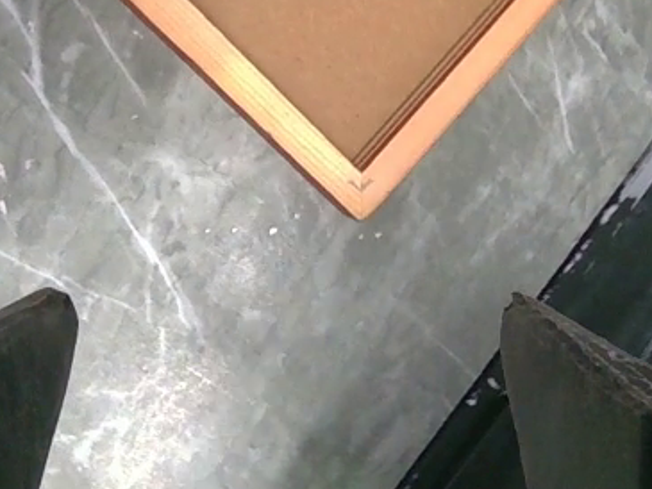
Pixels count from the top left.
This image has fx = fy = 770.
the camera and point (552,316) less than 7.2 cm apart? nope
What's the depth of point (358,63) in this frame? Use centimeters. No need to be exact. roughly 29 cm
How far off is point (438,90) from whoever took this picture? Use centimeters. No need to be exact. roughly 29 cm
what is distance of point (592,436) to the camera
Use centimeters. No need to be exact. roughly 10 cm
